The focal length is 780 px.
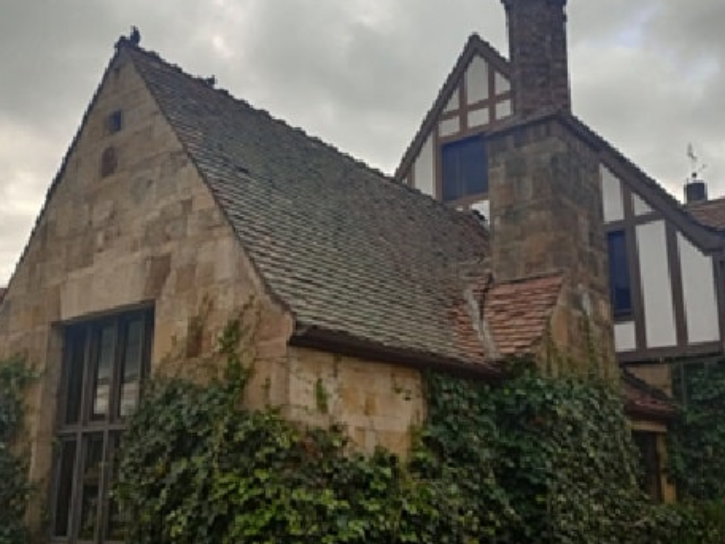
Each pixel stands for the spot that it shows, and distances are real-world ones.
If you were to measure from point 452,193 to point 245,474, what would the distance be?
1139cm

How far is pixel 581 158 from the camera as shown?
11.6 meters

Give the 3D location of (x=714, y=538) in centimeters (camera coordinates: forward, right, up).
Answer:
(1133, 524, -396)

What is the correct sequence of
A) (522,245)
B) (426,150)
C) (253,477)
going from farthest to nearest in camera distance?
(426,150) → (522,245) → (253,477)

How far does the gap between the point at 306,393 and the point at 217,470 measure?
39.9 inches

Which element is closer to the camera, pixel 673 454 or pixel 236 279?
pixel 236 279

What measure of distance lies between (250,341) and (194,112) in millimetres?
3669

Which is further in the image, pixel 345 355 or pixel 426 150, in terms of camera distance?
pixel 426 150

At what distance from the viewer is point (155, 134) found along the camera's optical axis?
29.5 feet

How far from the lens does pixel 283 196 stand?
949 centimetres

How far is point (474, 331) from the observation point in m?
9.87

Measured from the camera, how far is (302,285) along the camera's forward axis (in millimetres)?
7817

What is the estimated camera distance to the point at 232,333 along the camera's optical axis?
7361 mm

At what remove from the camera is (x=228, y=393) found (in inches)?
280

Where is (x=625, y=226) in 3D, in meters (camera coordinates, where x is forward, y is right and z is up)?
(13.42, 4.60, 0.79)

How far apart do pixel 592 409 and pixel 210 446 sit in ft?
16.7

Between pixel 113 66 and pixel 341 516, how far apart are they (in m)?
6.44

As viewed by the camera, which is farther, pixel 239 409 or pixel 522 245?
pixel 522 245

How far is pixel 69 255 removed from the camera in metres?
9.58

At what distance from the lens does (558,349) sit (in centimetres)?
968

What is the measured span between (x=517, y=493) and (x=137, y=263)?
495cm

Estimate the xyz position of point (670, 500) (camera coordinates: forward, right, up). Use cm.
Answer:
(1216, 490, -363)

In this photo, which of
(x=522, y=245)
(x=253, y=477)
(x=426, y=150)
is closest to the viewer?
(x=253, y=477)
